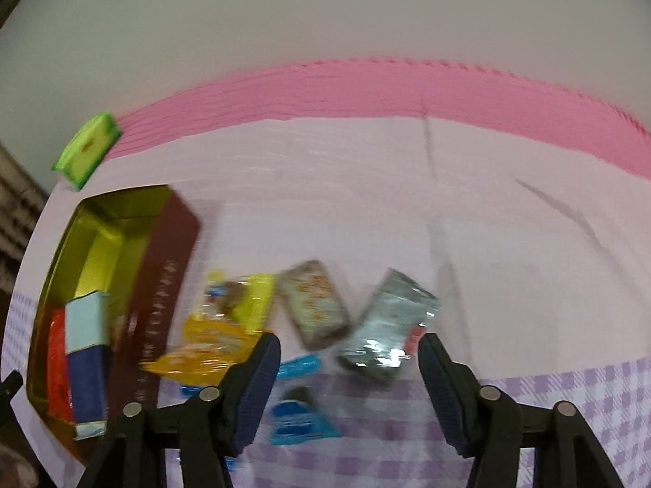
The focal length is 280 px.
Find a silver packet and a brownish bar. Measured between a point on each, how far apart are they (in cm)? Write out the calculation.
Silver packet: pixel (387, 320), depth ~ 15.0 cm
Brownish bar: pixel (314, 302), depth ~ 16.0 cm
Difference across the image ~ 4.2 cm
Depth difference = 16.0 - 15.0 = 1.0 cm
Distance = sqrt(difference across the image**2 + depth difference**2) = sqrt(4.2**2 + 1.0**2) = 4.3 cm
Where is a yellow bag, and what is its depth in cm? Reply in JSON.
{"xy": [222, 326], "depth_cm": 16.3}
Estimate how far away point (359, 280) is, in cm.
18.9
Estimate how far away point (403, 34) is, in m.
0.279
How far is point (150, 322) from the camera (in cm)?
15.9
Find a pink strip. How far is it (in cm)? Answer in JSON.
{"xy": [396, 92], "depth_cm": 28.9}
